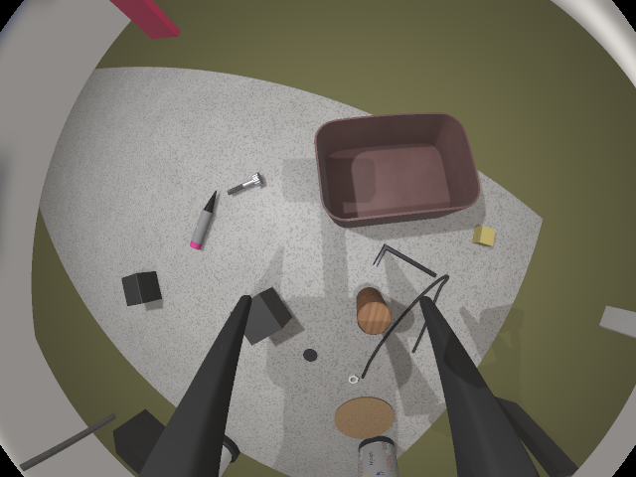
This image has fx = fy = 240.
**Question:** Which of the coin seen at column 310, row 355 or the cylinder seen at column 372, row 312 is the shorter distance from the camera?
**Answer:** cylinder

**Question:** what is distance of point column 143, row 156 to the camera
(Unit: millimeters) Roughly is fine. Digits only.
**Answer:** 368

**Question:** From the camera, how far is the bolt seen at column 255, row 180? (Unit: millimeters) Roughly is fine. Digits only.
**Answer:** 306

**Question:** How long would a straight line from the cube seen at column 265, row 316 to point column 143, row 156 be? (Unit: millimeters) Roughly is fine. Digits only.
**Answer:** 405

